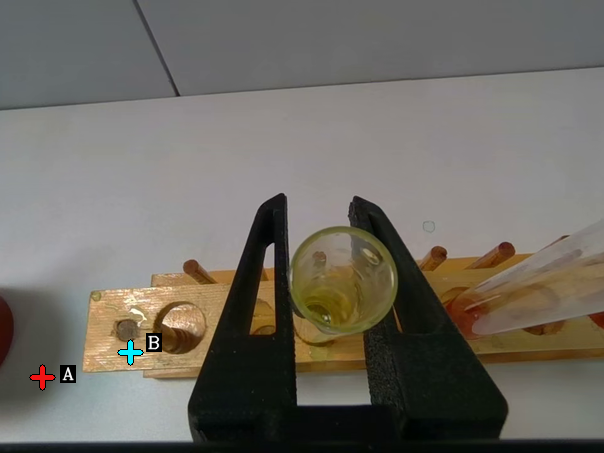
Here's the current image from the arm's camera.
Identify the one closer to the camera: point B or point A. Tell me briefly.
It's point B.
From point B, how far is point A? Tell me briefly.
~13.1 centimeters
